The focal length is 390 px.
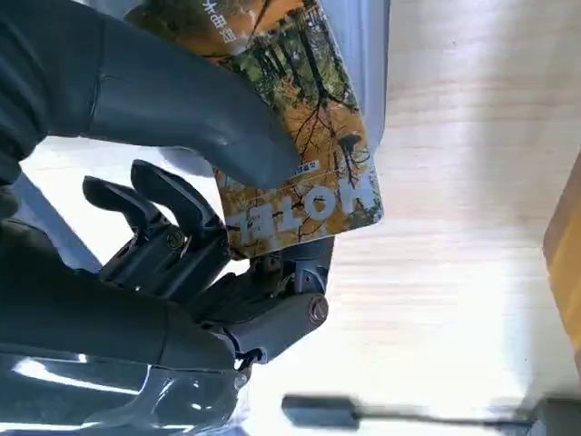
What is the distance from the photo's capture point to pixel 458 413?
0.330 meters

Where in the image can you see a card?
(314, 191)

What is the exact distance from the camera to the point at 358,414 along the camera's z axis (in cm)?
37.2

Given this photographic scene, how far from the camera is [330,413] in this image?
380 mm

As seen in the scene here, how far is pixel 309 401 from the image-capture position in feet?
1.221

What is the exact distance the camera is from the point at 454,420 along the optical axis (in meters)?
0.335

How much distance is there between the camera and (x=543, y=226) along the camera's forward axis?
0.181m

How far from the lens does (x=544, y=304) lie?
214mm
